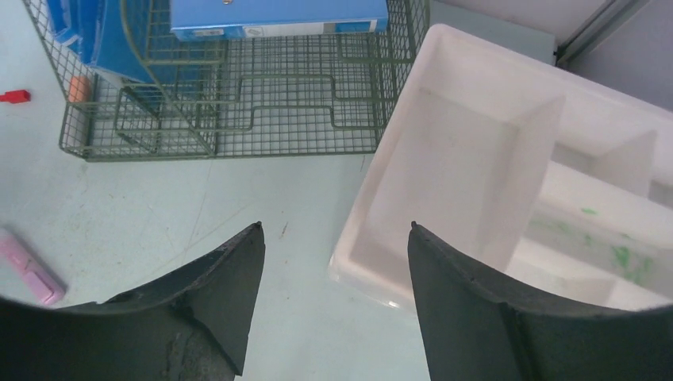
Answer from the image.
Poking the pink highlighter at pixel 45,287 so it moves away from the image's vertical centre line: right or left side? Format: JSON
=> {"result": "right"}
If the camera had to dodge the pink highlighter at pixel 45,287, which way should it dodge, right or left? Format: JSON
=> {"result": "right"}
